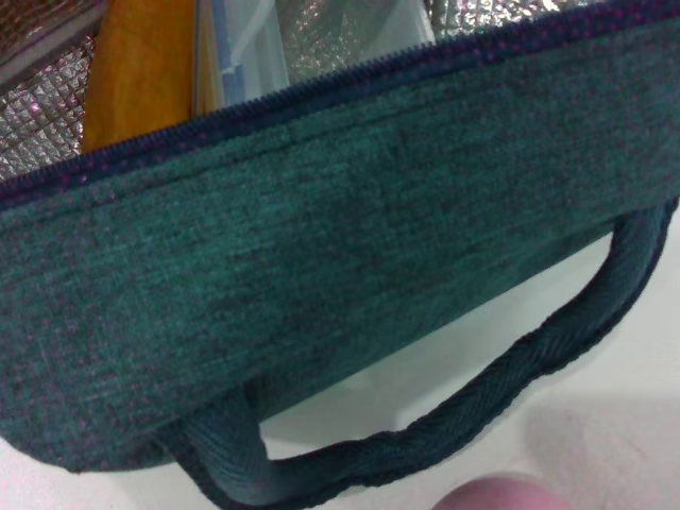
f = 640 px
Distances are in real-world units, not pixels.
Prompt: how far between point (649, 372) and point (2, 455)
Response: Approximately 23.8cm.

Prompt: the depth at point (2, 455)?
Response: I'd estimate 24.4cm.

Prompt: distance camera point (151, 491)
Response: That's 23.2cm.

Prompt: What's the depth to point (146, 491)?
Response: Depth: 23.2cm.

